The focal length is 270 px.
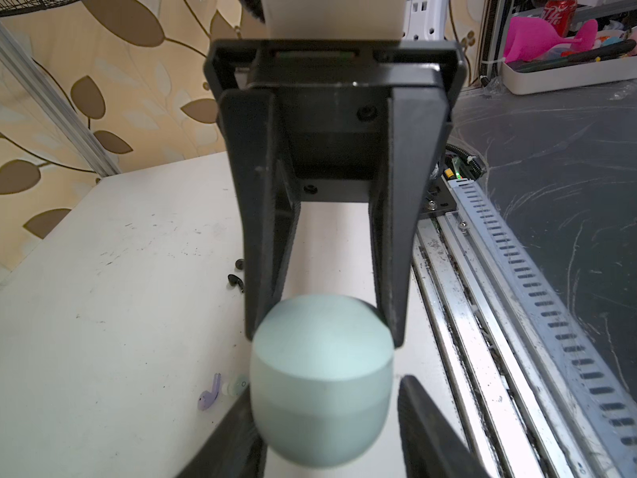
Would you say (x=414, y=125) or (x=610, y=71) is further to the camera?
(x=610, y=71)

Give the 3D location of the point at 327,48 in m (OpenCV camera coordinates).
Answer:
(0.004, -0.067, 0.101)

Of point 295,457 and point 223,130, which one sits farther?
point 223,130

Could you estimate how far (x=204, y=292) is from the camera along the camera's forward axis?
383 millimetres

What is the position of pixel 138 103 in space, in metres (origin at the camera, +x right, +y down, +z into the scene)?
(-0.438, -0.312, 0.686)

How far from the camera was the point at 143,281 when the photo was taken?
429 mm

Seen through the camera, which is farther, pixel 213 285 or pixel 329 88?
pixel 213 285

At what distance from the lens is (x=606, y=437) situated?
18.4 cm

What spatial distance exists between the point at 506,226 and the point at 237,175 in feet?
1.20

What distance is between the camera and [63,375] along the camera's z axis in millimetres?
346

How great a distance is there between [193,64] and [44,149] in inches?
15.17

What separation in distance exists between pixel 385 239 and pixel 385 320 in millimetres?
25

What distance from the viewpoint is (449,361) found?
0.25 metres

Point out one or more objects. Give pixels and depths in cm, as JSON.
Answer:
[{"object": "shut mint case", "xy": [323, 371], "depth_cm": 6.4}, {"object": "tabletop", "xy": [99, 290], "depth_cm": 43.8}]

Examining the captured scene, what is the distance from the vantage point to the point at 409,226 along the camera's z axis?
8.4 centimetres

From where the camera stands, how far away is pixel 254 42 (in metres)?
0.10

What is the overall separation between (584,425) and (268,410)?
0.877 feet

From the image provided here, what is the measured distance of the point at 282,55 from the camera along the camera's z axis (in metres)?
0.10
